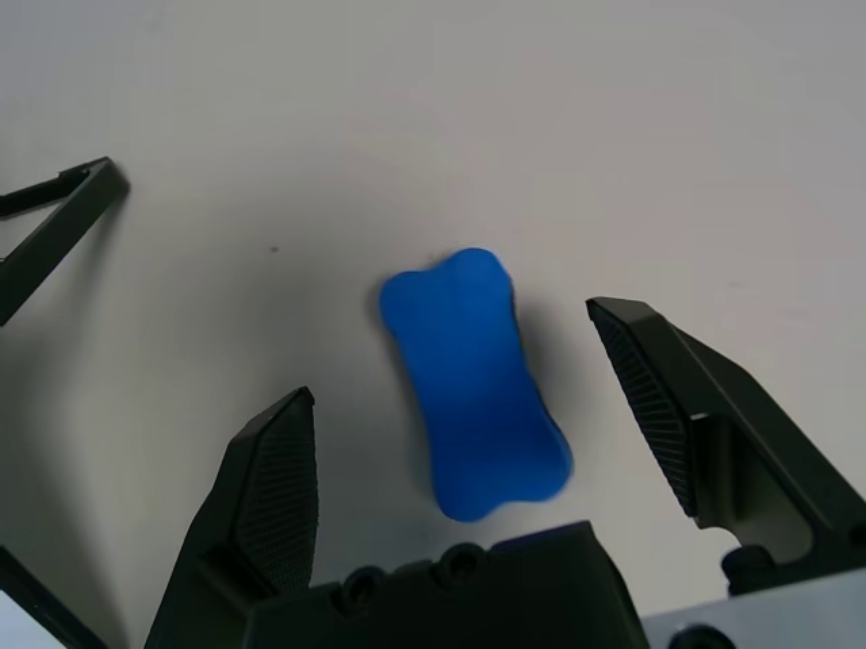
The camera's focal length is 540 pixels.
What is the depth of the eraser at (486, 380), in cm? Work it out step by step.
Actual size ~ 3.0 cm
Endpoints: (417, 401), (526, 368)
Apparent size = sqrt((526 - 417)**2 + (401 - 368)**2) = 114 px
Distance from the camera = focal length * actual size / apparent size = 540 * 3.0 / 114 = 14.2 cm
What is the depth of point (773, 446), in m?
0.069
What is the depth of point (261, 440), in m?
0.097
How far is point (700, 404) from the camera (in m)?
0.078
